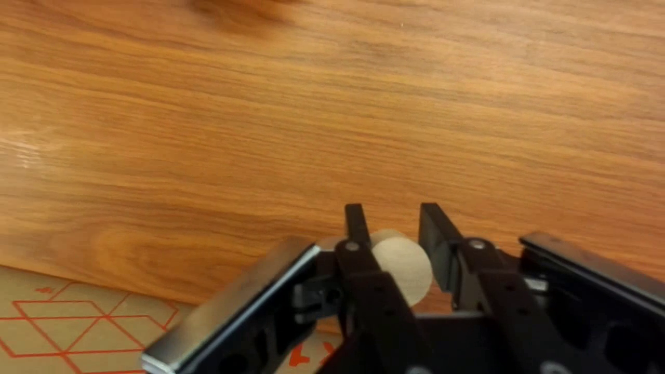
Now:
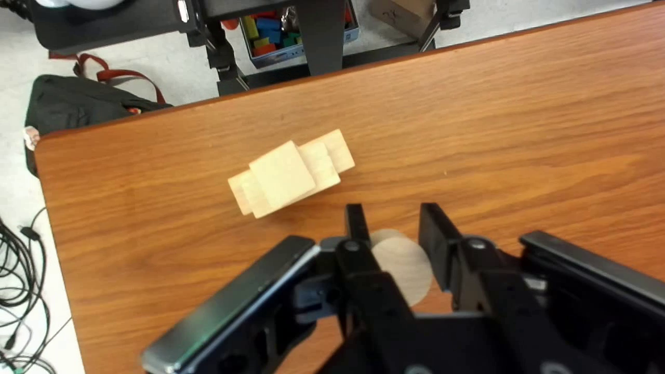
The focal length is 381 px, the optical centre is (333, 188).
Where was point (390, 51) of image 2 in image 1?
out of view
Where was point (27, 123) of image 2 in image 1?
out of view
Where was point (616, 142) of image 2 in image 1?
[624, 59]
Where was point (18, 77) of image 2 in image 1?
out of view
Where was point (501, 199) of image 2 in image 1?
[459, 77]
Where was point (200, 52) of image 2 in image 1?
out of view
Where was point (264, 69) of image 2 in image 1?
out of view
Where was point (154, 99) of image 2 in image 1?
out of view
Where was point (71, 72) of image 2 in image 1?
out of view
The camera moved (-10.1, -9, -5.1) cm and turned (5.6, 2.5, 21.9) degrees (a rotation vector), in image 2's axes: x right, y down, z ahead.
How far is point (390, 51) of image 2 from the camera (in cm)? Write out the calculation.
Match in image 1: out of view, so can't triangulate
Depth ≈ 108.1 cm
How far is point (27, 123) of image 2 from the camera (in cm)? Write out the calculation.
Match in image 1: out of view, so can't triangulate
Depth ≈ 99.3 cm
